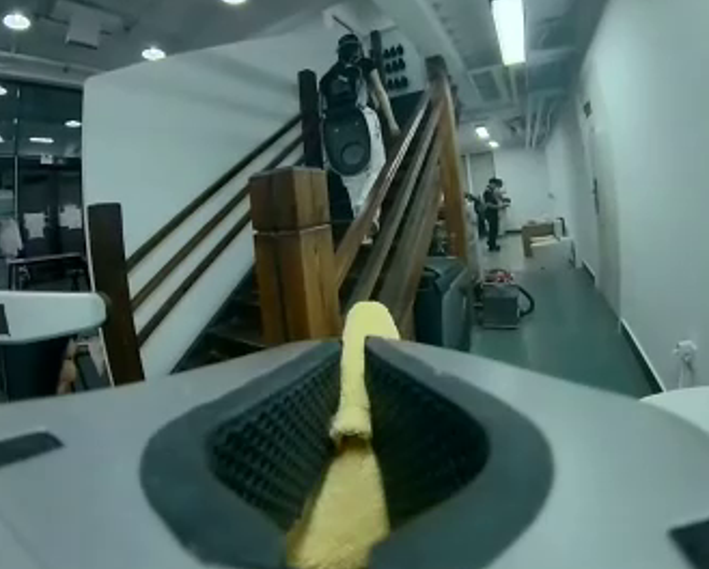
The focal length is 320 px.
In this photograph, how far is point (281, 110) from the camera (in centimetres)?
268.1

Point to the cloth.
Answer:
(345,466)

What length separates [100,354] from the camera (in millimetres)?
1761

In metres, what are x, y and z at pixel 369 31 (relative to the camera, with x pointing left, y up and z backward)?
(-0.268, 4.226, -4.361)

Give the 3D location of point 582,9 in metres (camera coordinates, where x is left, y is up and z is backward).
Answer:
(-1.720, 1.845, -1.484)

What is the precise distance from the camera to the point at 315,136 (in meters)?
3.017

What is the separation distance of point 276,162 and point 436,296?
179.7cm

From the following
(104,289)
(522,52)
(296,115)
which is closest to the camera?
(104,289)

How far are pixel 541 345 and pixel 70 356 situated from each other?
3178 mm

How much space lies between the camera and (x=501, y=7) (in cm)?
131.6

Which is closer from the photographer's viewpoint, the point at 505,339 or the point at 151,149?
the point at 151,149

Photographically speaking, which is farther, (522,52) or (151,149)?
(522,52)

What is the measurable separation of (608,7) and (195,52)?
2.799 metres

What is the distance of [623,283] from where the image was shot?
2.096 metres

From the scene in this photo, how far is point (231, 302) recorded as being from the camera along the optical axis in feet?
7.440

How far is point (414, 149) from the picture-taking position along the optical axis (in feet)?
5.810

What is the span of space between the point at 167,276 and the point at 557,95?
444.1 centimetres

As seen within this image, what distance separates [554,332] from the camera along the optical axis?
2.438 metres
